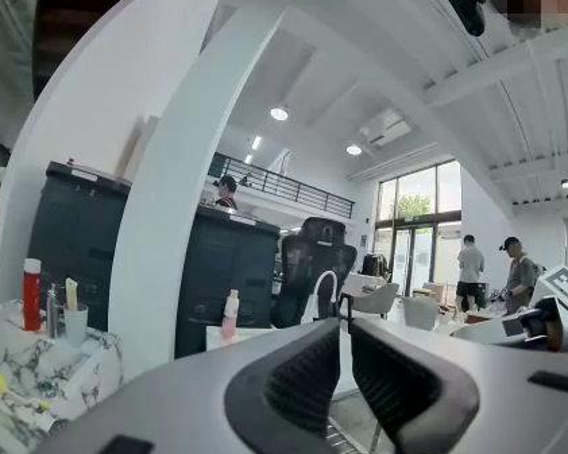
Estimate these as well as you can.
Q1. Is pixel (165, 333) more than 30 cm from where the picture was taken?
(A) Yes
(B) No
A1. A

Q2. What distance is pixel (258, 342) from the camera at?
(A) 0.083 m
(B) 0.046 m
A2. A

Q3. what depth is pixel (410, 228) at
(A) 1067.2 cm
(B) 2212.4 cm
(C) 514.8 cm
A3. C

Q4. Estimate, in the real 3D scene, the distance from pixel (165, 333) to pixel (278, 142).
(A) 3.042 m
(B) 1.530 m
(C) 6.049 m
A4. C

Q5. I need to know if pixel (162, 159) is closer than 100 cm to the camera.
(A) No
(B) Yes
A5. B

